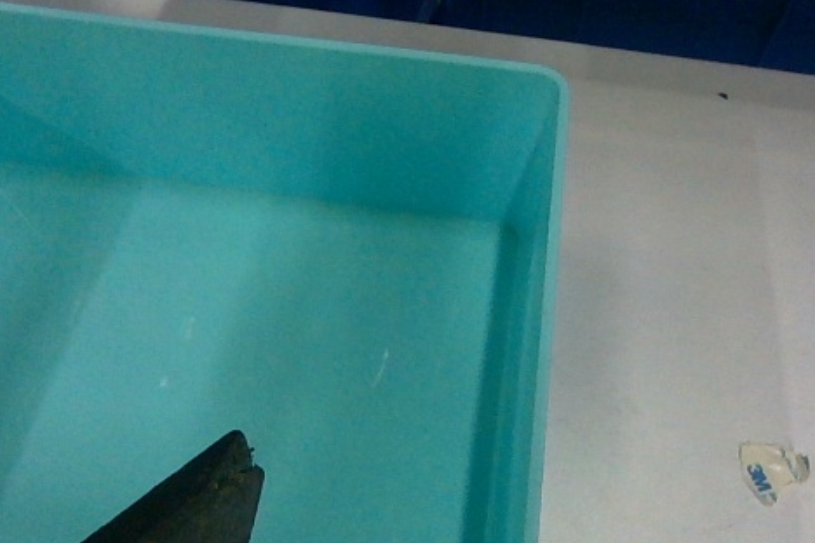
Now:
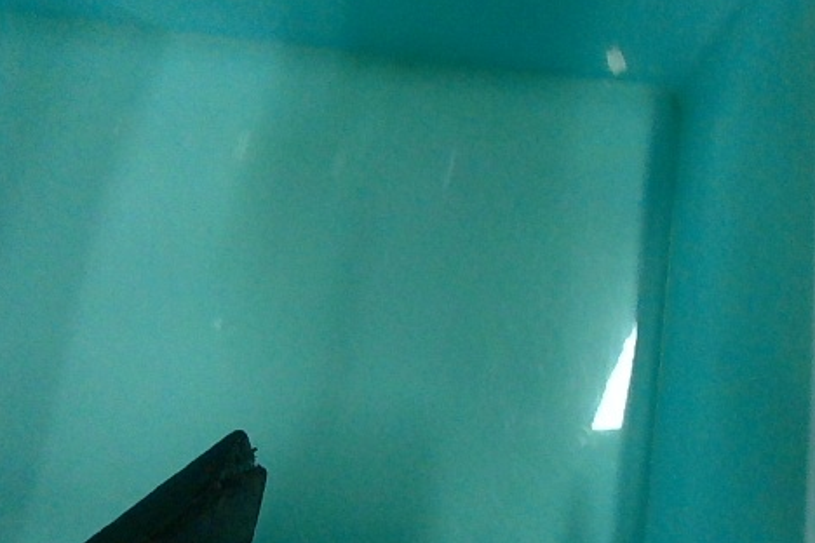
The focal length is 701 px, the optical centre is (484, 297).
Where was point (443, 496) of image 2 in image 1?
[379, 523]
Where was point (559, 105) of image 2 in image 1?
[454, 233]
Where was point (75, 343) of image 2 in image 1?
[71, 428]
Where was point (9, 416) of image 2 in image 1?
[9, 492]
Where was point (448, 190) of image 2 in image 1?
[374, 296]
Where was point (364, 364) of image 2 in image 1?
[312, 426]
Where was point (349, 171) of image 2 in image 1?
[297, 287]
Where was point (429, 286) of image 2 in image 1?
[362, 365]
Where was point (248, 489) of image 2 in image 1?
on the gripper
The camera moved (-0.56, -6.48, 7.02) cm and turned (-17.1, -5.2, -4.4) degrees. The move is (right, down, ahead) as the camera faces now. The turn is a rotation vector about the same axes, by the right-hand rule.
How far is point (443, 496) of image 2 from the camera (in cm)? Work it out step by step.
Same point in image 1: (379, 523)
Lens distortion: small
With the camera's turn undone = (379, 523) rotated by (17.1, 5.2, 4.4) degrees = (439, 300)
Parallax in y = 300 - 496 = -196 px
Pixels from centre = 300 - 297 = 3 px
Depth = (focal length * move down - pixels from centre * move ahead) / parallax = (701 * (-6.48) - 3 * 7.02) / (-196) = (-4542.48 - 21.06) / (-196) = -4563.54 / (-196) = 23.3 cm
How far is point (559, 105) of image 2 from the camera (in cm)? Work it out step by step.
Same point in image 1: (454, 233)
Lens distortion: small
With the camera's turn undone = (454, 233) rotated by (17.1, 5.2, 4.4) degrees = (532, 9)
Parallax in y = 9 - 105 = -96 px
Pixels from centre = 9 - 297 = -288 px
Depth = (focal length * move down - pixels from centre * move ahead) / parallax = (701 * (-6.48) - (-288) * 7.02) / (-96) = (-4542.48 - (-2021.76)) / (-96) = -2520.72 / (-96) = 26.3 cm
